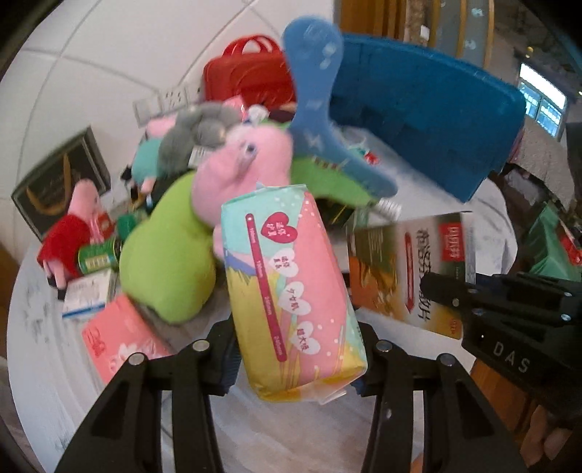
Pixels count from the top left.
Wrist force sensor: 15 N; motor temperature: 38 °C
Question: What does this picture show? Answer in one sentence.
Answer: Black gripper fingers are around a pastel-coloured pack above a white table crowded with plush toys and other colourful items.

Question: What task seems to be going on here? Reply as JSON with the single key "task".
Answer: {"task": "picking up or moving an item on a cluttered table"}

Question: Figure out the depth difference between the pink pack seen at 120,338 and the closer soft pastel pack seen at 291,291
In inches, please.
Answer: about 3.7 in

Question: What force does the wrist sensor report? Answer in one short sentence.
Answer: The wrist force sensor reads 15 N.

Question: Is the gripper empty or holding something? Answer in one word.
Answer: Holding

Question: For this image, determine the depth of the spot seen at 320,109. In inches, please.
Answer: about 7.4 in

